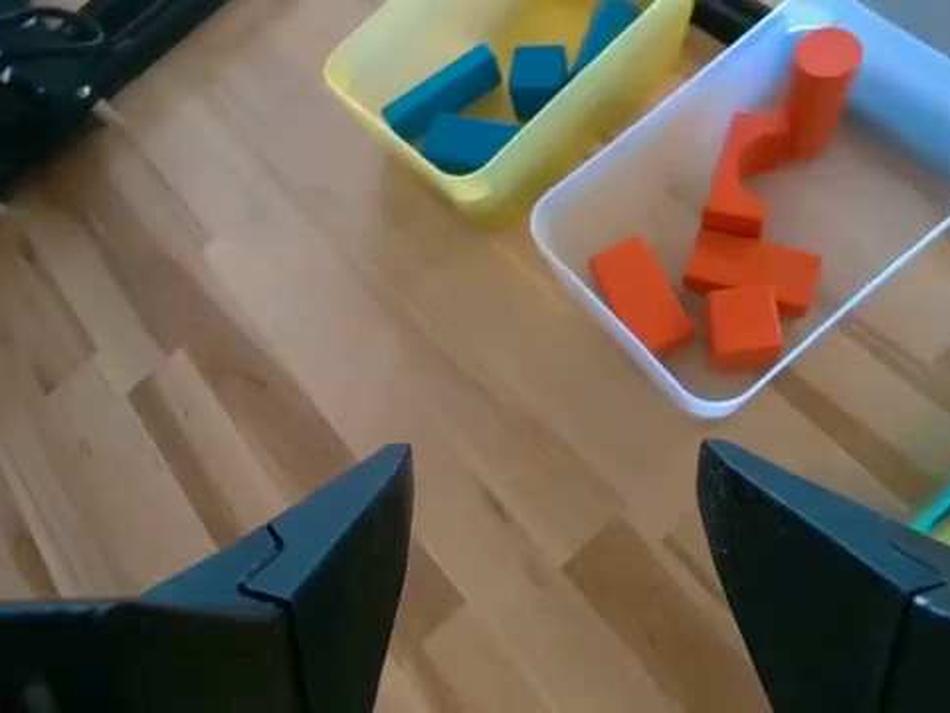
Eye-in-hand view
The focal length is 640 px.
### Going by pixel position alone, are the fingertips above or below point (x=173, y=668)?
The fingertips appear above point (x=173, y=668) in the photo.

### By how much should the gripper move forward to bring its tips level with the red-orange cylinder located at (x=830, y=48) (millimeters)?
The red-orange cylinder located at (x=830, y=48) is 231 millimeters ahead.

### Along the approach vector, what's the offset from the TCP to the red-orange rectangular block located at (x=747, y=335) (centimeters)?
18.1 centimeters along the approach axis.

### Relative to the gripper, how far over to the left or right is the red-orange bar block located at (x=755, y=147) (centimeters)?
I'd say 11.9 centimeters to the right.

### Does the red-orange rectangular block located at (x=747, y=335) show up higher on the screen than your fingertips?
Yes.

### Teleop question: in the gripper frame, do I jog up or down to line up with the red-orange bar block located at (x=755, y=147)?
To aim directly at the red-orange bar block located at (x=755, y=147), the end effector must shift, in its own frame, up.

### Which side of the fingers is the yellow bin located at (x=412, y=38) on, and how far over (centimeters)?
Estimate: 6.4 centimeters to the left.

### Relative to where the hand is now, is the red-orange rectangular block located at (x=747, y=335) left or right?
Right, no doubt.

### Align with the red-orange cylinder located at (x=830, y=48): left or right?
From what I can see, right.

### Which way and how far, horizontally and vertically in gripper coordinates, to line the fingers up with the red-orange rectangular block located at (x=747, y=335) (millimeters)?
To line the gripper up with the red-orange rectangular block located at (x=747, y=335) in its own frame, it should move 101 millimeters to the right and 37 millimeters down.

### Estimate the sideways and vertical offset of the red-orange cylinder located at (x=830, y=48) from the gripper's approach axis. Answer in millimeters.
The sideways and vertical offset from the gripper's axis to the red-orange cylinder located at (x=830, y=48) is 142 millimeters to the right and 86 millimeters up.

